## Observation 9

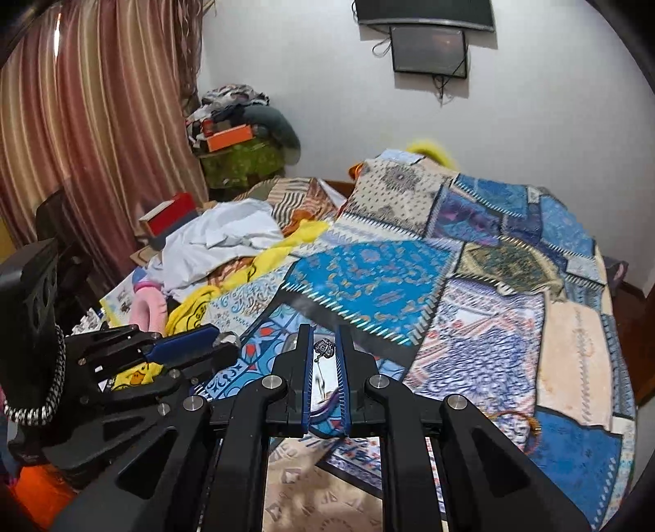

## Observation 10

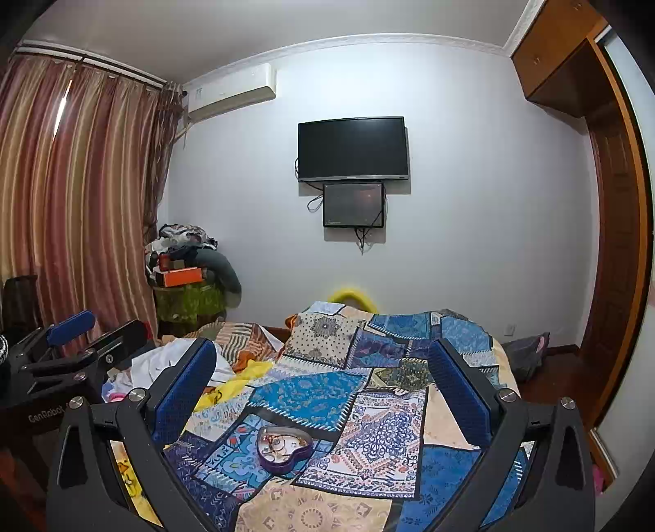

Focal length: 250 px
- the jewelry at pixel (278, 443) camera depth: 14.5 in
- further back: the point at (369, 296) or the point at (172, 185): The point at (172, 185)
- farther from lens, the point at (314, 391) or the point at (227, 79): The point at (227, 79)
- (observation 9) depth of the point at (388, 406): 2.5 in
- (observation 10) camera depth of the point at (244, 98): 63.8 in
